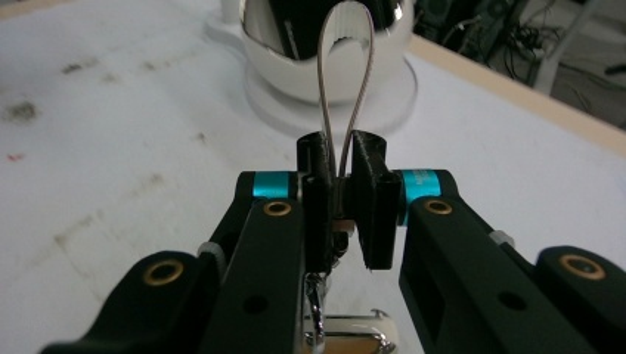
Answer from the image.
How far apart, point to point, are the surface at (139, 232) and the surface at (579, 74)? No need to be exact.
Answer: Roughly 195cm
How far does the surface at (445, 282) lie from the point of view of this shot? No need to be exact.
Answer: Roughly 6cm
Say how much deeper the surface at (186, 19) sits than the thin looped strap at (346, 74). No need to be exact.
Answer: Roughly 15cm
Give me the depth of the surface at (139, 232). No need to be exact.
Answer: Roughly 21cm
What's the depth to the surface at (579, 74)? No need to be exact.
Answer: Roughly 150cm
